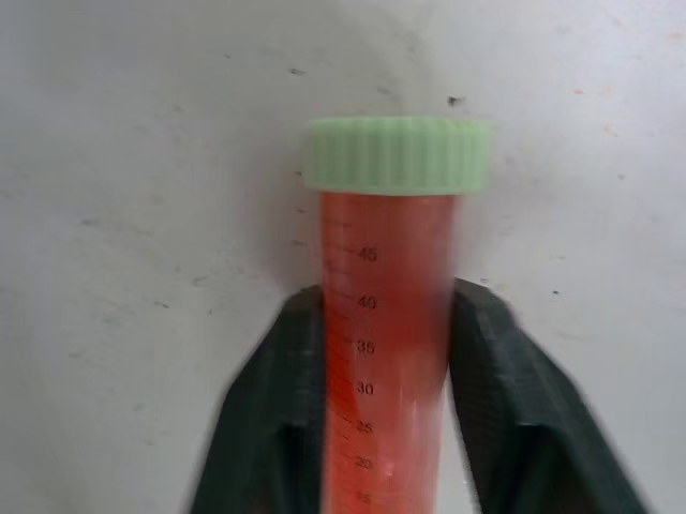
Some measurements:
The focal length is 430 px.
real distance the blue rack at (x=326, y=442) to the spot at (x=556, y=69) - can't see any blue rack
the red tube range from camera - 81 millimeters
